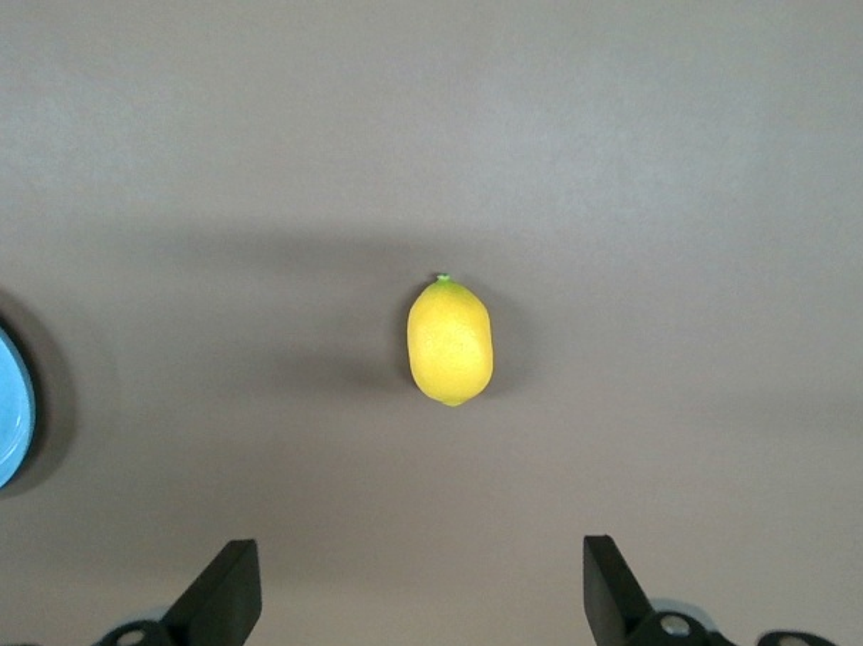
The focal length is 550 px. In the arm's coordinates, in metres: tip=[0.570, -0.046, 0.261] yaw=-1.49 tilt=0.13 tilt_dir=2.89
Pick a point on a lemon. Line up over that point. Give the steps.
Lemon: pixel (450, 347)
Going straight down, the gripper lands at: (452, 361)
Gap right in the image ~ -0.001 m
Gap up in the image ~ 0.009 m
Image right, in the arm's axes = (cos(yaw), sin(yaw)) = (cos(-1.49), sin(-1.49)) = (0.081, -0.997)
Image up, in the arm's axes = (-sin(yaw), cos(yaw)) = (0.997, 0.081)
Move = gap right * image right + gap up * image up = -0.001 * (0.081, -0.997) + 0.009 * (0.997, 0.081) = (0.009, 0.002) m
Goal = tip + move = (0.570, -0.046) + (0.009, 0.002) = (0.579, -0.044) m
Length of the move = sqrt(0.009**2 + 0.002**2) = 0.009 m
Lined up already (within 0.02 m)? 0.009 < 0.02, so yes
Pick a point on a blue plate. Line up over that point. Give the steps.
Blue plate: pixel (17, 392)
Going straight down, the gripper lands at: (452, 361)
Gap right in the image ~ -0.335 m
Gap up in the image ~ -0.033 m
Image right, in the arm's axes = (cos(yaw), sin(yaw)) = (cos(-1.49), sin(-1.49)) = (0.081, -0.997)
Image up, in the arm's axes = (-sin(yaw), cos(yaw)) = (0.997, 0.081)
Move = gap right * image right + gap up * image up = -0.335 * (0.081, -0.997) + (-0.033) * (0.997, 0.081) = (-0.060, 0.331) m
Goal = tip + move = (0.570, -0.046) + (-0.060, 0.331) = (0.510, 0.285) m
Length of the move = sqrt((-0.060)**2 + 0.331**2) = 0.336 m
Lined up already (within 0.02 m)? 0.336 >= 0.02, so no
